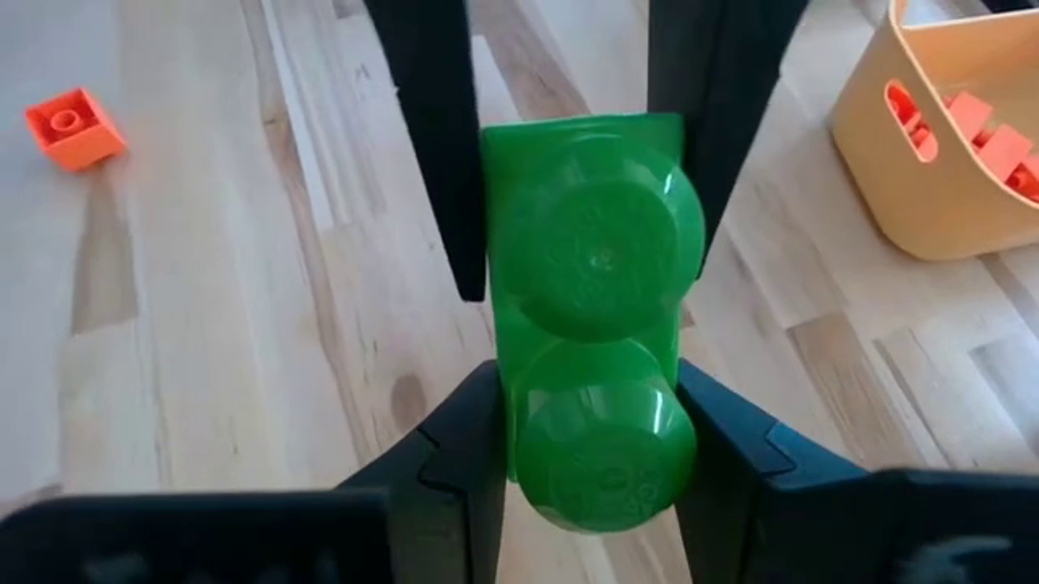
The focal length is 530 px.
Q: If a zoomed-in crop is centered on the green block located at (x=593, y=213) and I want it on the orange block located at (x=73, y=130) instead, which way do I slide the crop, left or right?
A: left
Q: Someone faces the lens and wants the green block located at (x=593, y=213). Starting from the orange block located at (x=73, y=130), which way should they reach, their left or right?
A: left
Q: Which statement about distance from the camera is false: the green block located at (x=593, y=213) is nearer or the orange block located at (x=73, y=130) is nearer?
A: the orange block is nearer
